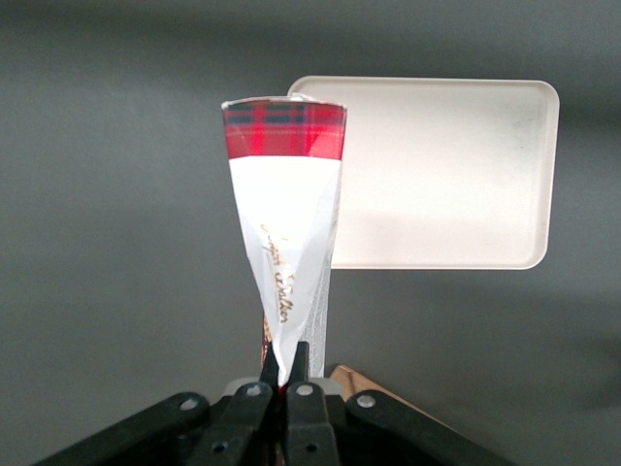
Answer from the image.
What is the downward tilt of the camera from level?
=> ~84 deg
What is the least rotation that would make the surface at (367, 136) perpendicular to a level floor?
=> ~89 deg
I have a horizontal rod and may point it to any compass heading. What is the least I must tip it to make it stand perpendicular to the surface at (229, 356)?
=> ~90 deg
